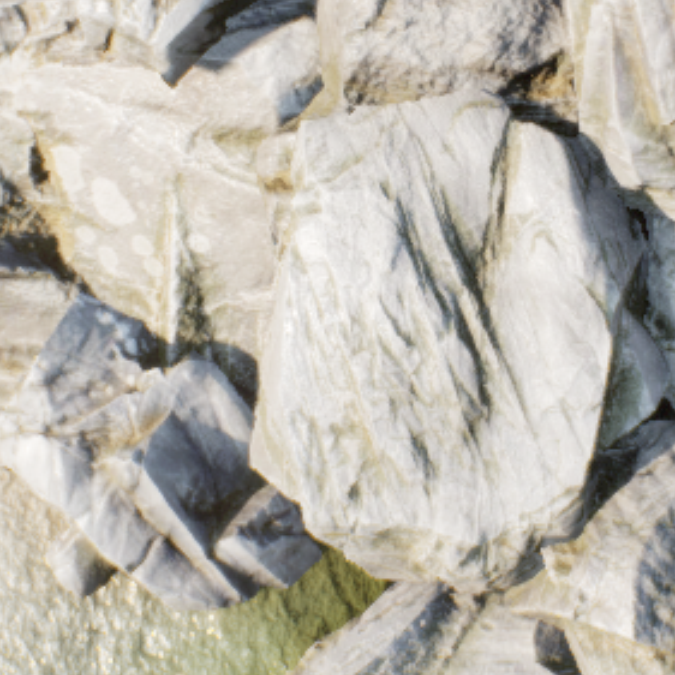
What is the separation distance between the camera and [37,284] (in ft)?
41.3

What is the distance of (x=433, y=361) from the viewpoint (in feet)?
32.6

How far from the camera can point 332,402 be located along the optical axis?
10570 mm

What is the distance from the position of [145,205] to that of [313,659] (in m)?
7.02

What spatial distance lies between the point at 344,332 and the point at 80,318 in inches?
176

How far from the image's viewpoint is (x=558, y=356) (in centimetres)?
954

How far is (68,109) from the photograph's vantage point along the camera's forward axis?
449 inches

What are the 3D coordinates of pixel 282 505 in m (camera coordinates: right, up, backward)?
(-0.76, -2.37, -12.30)

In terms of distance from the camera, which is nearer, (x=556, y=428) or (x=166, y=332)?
(x=556, y=428)

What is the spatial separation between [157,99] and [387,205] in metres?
3.89

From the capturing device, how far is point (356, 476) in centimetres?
1068

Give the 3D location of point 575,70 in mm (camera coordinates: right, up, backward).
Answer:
(3105, 3479, -9321)

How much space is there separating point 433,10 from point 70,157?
5.91m

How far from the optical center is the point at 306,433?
1084 cm

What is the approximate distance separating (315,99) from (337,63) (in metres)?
0.67

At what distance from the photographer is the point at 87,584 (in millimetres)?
13253

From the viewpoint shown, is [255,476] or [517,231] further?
[255,476]

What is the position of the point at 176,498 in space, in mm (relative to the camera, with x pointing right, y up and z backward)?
(-2293, -2209, -12198)

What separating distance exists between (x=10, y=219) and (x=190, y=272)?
116 inches

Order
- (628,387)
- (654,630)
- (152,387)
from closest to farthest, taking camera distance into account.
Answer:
(654,630) < (628,387) < (152,387)

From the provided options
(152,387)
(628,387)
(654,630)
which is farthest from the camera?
(152,387)

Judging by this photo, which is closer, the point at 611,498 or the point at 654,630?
the point at 654,630

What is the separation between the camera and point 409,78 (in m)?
9.81
